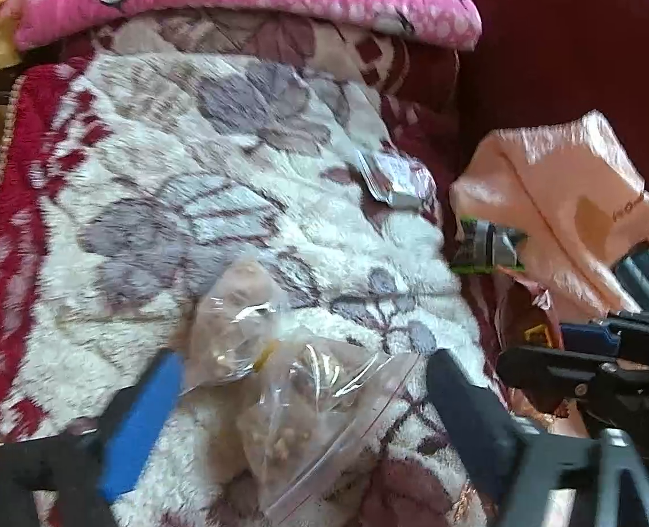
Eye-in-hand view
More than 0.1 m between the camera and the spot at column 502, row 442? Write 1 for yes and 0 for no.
0

